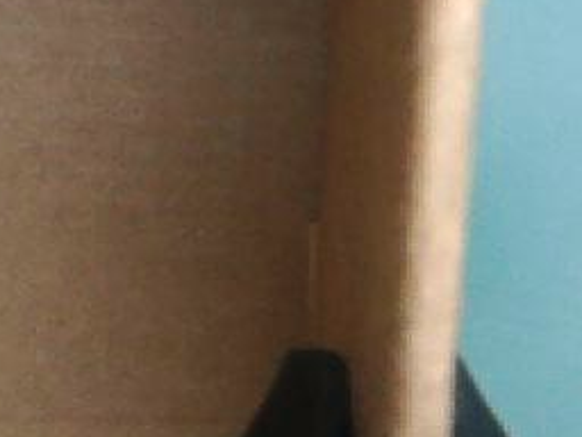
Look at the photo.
1. How far is the spot at (198, 37) from where the picture was taken?
0.169 metres.
2. Please report the distance between the lens and the spot at (419, 292).
0.085 metres.
3. what depth is the spot at (219, 169) at
0.174 metres.
4. Please identify which of the spot at (37, 114) and the spot at (355, 353) is nearest the camera.
The spot at (355, 353).
